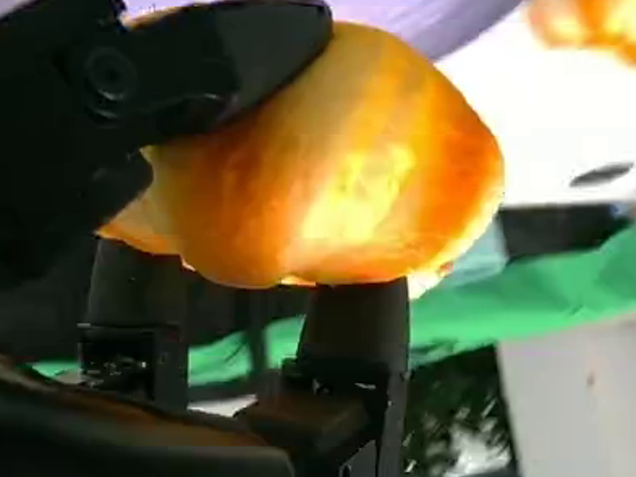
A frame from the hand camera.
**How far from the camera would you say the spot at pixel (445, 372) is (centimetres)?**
441.8 centimetres.

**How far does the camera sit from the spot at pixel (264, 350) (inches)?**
29.4 inches.

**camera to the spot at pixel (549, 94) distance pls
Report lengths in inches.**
16.2 inches.

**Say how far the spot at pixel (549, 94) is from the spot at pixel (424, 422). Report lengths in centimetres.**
420.3 centimetres.

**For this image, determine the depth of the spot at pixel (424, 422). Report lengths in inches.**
170.8 inches.

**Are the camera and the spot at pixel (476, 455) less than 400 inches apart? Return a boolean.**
True

